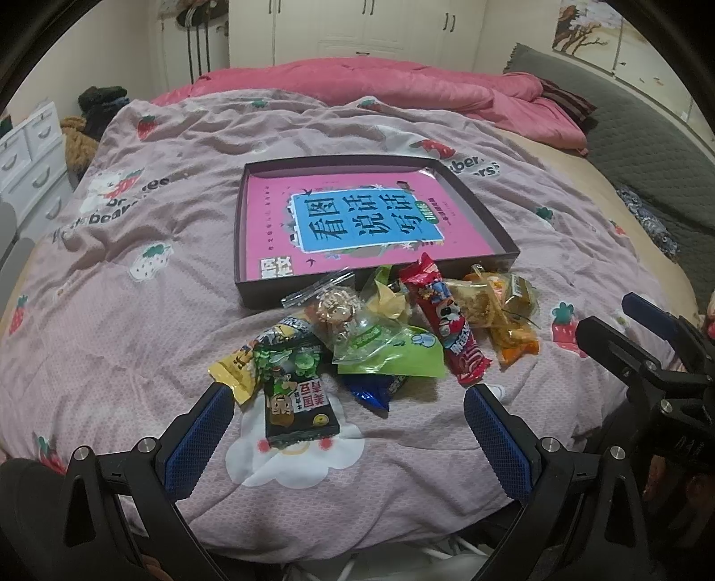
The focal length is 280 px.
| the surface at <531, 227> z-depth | 360 mm |
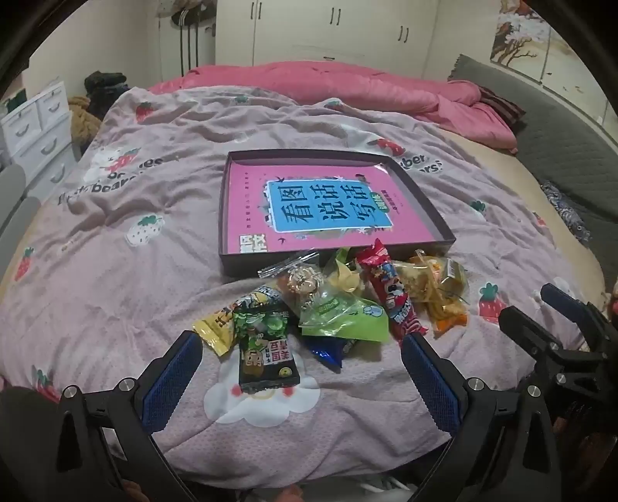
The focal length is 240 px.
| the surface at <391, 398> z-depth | 182 mm |
